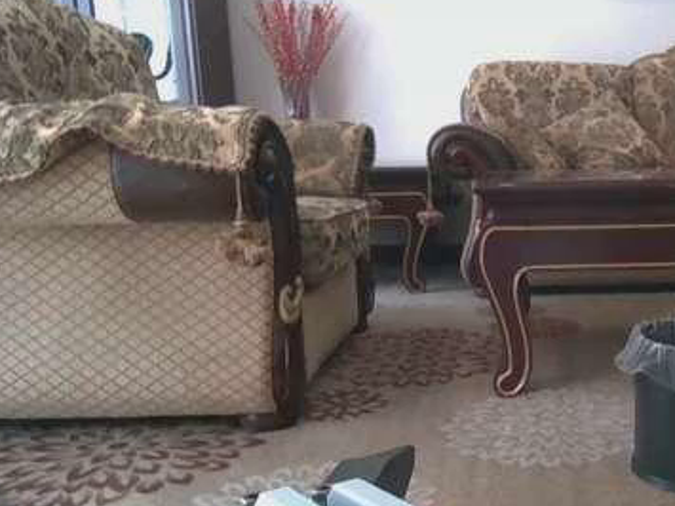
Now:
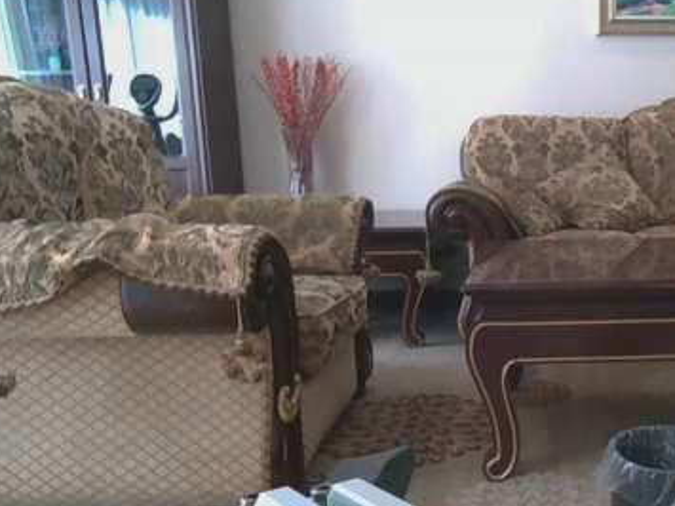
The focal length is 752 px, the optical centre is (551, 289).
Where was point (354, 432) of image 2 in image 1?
[356, 359]
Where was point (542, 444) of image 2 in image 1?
[554, 366]
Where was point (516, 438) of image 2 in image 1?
[528, 351]
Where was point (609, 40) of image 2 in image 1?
out of view
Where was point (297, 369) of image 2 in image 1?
[299, 273]
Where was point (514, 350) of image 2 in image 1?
[526, 258]
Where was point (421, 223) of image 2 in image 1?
[422, 163]
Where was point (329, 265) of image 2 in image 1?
[330, 187]
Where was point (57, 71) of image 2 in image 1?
hidden
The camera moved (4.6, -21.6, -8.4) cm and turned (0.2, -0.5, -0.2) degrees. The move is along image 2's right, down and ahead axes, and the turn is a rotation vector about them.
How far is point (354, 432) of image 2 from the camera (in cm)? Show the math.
In image 1: (356, 359)
Lens distortion: small
Without the rotation = (356, 359) rotated by (-0.2, 0.5, 0.2) degrees = (363, 361)
Disparity in y = 361 − 432 = -71 px
Pixels from centre = 361 − 289 = 72 px
Depth = (focal length × move down − pixels from centre × move ahead) ÷ disparity = (752 × (-21.6) − 72 × (-8.4)) ÷ (-71) = (-16243.2 − (-604.8)) ÷ (-71) = -15638.4 ÷ (-71) = 220.3 cm
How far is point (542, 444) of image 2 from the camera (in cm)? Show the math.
In image 1: (554, 366)
Lens distortion: small
Without the rotation = (554, 366) rotated by (-0.2, 0.5, 0.2) degrees = (560, 369)
Disparity in y = 369 − 444 = -75 px
Pixels from centre = 369 − 289 = 80 px
Depth = (focal length × move down − pixels from centre × move ahead) ÷ disparity = (752 × (-21.6) − 80 × (-8.4)) ÷ (-75) = (-16243.2 − (-672)) ÷ (-75) = -15571.2 ÷ (-75) = 207.6 cm
